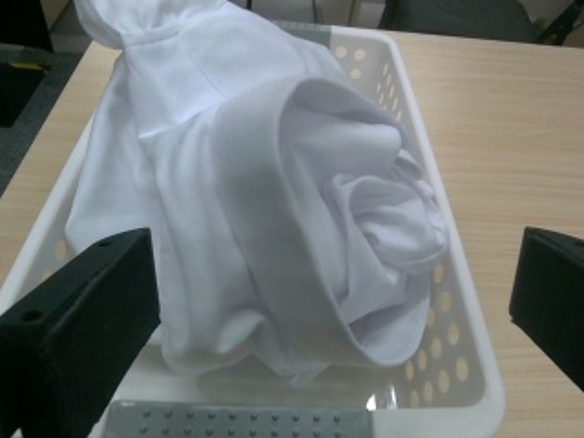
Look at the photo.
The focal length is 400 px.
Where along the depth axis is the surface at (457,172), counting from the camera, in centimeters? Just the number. 31.2
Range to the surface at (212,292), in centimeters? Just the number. 15.0
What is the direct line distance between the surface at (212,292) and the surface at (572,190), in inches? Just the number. 12.0
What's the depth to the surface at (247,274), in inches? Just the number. 6.0
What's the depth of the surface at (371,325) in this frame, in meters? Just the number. 0.173
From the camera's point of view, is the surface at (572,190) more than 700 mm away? no
